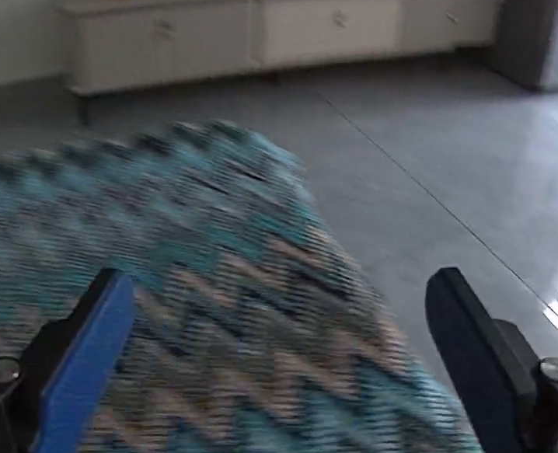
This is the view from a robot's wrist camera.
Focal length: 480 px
Which one is farther, camera-wise: the zigzag-patterned teal cloth seen at column 15, row 283 or the surface at column 137, row 9?
(a) the surface at column 137, row 9
(b) the zigzag-patterned teal cloth seen at column 15, row 283
-> (a) the surface at column 137, row 9
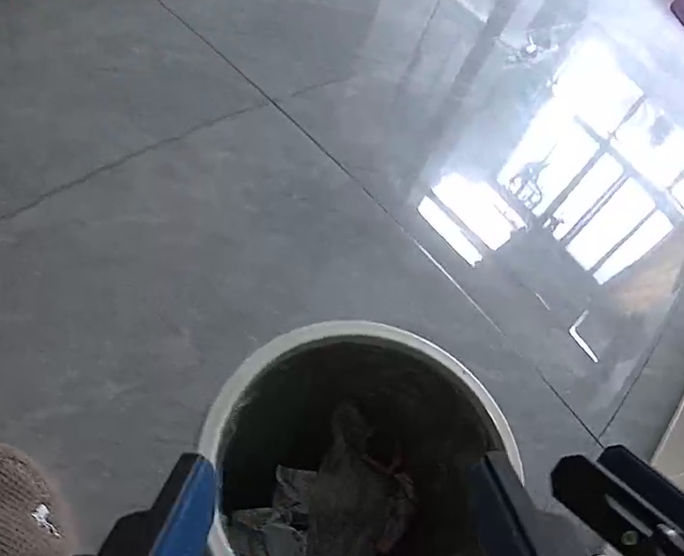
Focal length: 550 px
Which one is farther, camera-wise: the trash seen at column 342, row 512 or the grey tiled floor seen at column 103, row 185?
(a) the grey tiled floor
(b) the trash
-> (a) the grey tiled floor
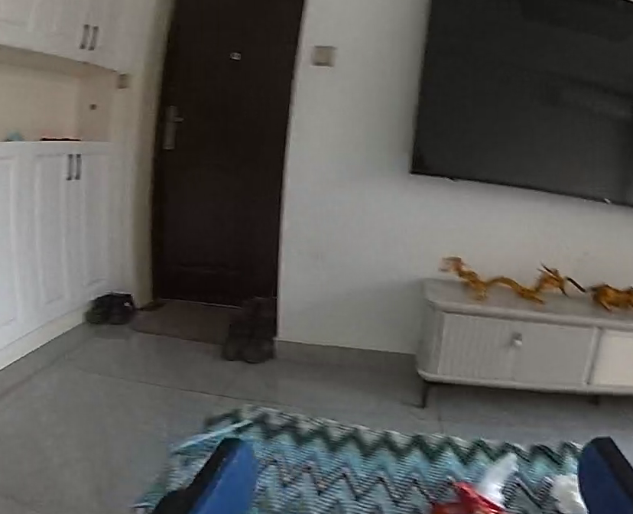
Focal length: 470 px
Which one is farther, camera-wise: the surface at column 379, row 424 or the dark door seen at column 226, row 135?
(a) the dark door seen at column 226, row 135
(b) the surface at column 379, row 424
-> (a) the dark door seen at column 226, row 135
